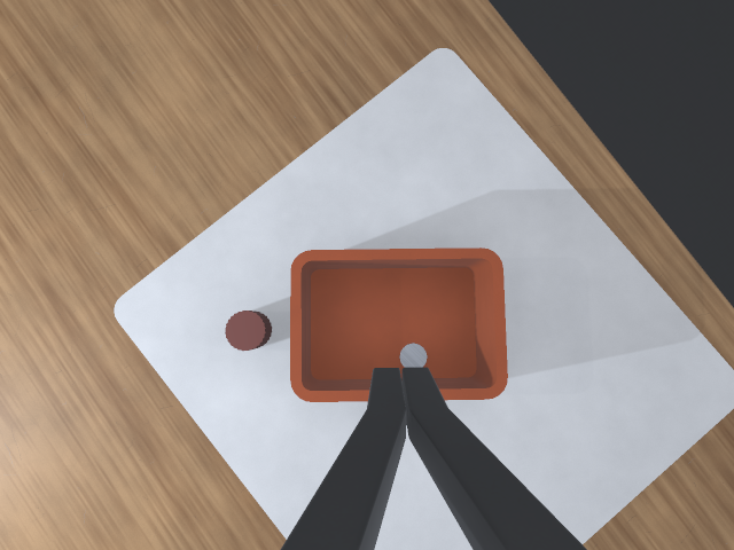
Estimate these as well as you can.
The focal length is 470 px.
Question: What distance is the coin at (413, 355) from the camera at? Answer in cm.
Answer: Roughly 36.6 cm.

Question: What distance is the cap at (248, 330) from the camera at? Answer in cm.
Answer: Roughly 34.6 cm.

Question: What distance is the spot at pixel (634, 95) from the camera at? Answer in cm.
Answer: Roughly 114.8 cm.

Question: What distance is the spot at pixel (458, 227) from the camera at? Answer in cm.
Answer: Roughly 38.0 cm.

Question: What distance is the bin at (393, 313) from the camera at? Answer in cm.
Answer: Roughly 37.0 cm.

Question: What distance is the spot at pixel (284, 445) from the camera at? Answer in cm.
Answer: Roughly 36.3 cm.

